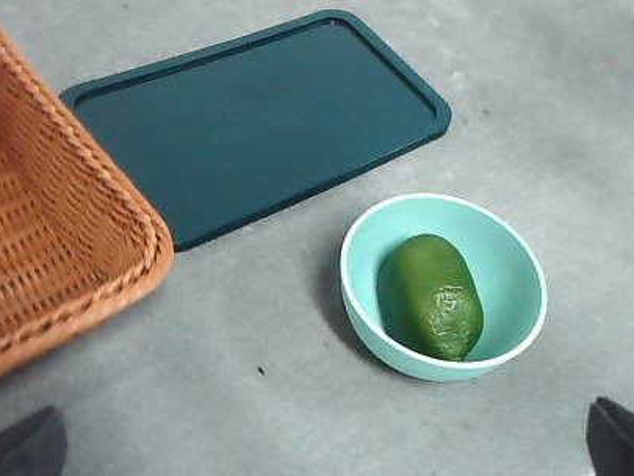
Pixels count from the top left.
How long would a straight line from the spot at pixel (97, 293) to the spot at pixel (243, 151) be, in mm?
189

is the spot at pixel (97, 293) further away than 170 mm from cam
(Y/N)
Y.

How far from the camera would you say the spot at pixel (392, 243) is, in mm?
452

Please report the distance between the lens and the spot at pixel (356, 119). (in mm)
552

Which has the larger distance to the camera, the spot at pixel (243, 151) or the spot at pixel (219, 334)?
spot at pixel (243, 151)

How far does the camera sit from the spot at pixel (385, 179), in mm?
522

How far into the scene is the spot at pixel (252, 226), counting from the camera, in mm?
477

